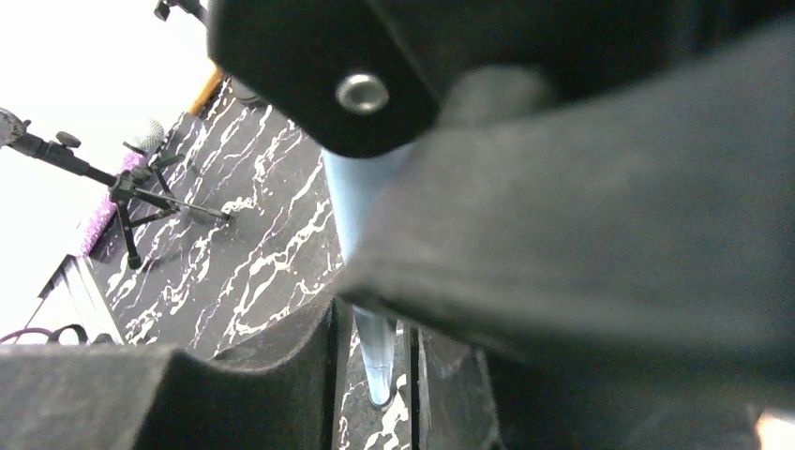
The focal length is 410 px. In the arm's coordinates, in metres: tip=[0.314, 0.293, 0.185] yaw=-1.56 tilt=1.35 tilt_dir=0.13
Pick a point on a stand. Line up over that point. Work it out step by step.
Stand: pixel (53, 152)
Spot straight below the gripper: (506, 344)
Gap right in the image: about -0.392 m
Gap up in the image: about 0.204 m
Image right, in the arm's axes = (cos(yaw), sin(yaw)) = (cos(-1.56), sin(-1.56)) = (0.011, -1.000)
Image up, in the arm's axes = (-sin(yaw), cos(yaw)) = (1.000, 0.011)
Move = gap right * image right + gap up * image up = -0.392 * (0.011, -1.000) + 0.204 * (1.000, 0.011) = (0.200, 0.394) m
Goal = tip + move = (0.314, 0.293) + (0.200, 0.394) = (0.514, 0.687) m
Distance to move = sqrt(0.200^2 + 0.394^2) = 0.442 m
Lined up before moving (within 0.02 m)? 0.442 >= 0.02, so no
